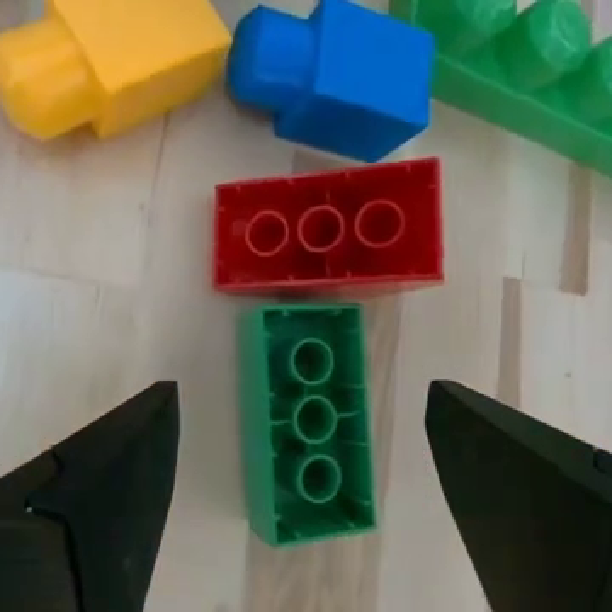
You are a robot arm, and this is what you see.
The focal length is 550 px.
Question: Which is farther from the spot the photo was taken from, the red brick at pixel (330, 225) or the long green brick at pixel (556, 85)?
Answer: Of the red brick at pixel (330, 225) and the long green brick at pixel (556, 85), the more distant from the viewpoint is the long green brick.

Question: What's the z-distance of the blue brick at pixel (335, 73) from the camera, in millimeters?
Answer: The range from the camera to the blue brick at pixel (335, 73) is 155 mm.

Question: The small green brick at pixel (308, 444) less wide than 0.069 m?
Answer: yes

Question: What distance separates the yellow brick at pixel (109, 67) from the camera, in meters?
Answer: The yellow brick at pixel (109, 67) is at a depth of 0.133 m.

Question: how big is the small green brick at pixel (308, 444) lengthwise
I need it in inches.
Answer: From one end to the other, the small green brick at pixel (308, 444) is roughly 2.5 in.

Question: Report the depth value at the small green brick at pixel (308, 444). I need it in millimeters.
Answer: The small green brick at pixel (308, 444) appears at a camera distance of 155 mm.

